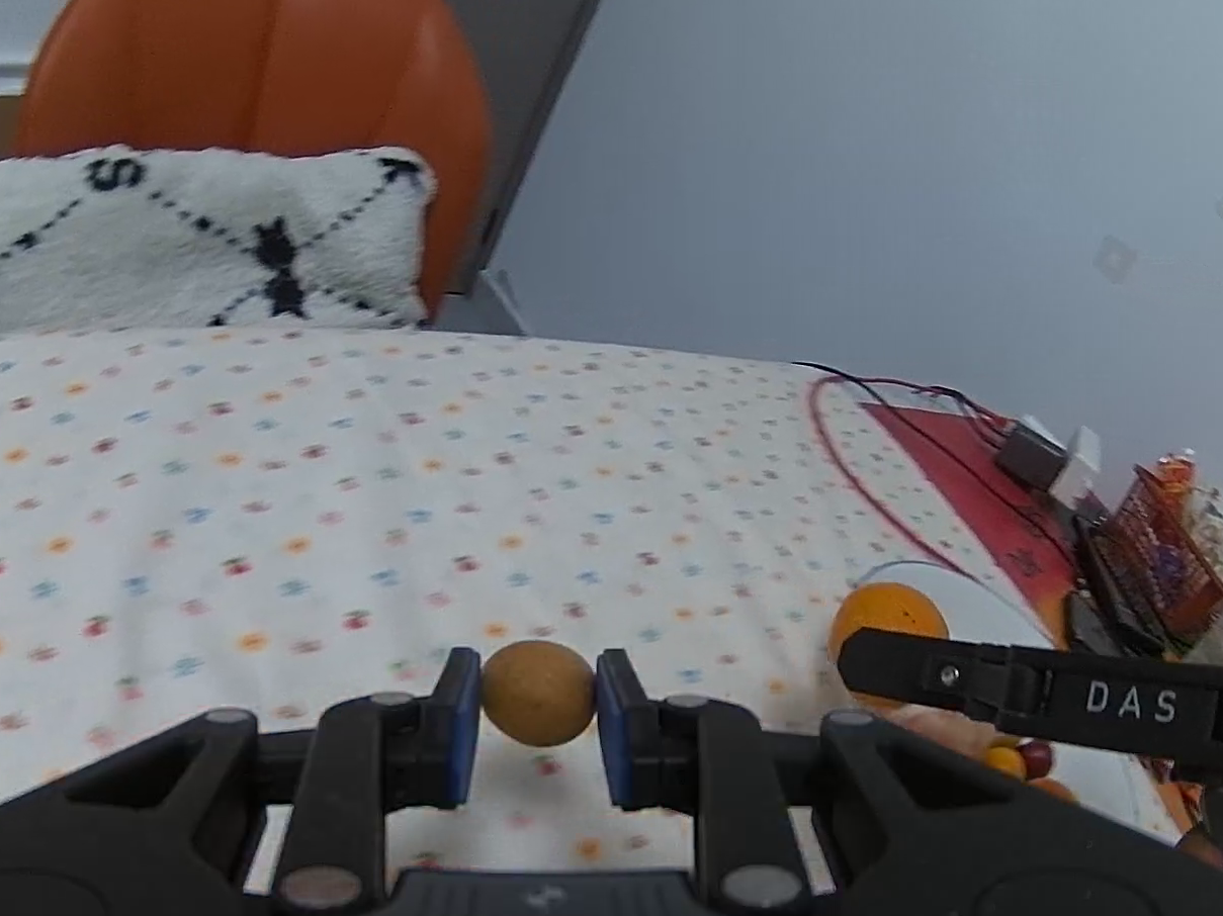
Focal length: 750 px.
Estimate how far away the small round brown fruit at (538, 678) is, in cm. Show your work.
True span ~ 2.1 cm
Edge pixels: (538, 640), (538, 746)
Apparent span = 746 - 640 = 106 px
Depth = focal length * true span / apparent span = 750 * 2.1 / 106 = 14.9 cm
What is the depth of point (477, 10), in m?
1.50
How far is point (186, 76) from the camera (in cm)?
57.6
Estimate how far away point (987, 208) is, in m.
0.89
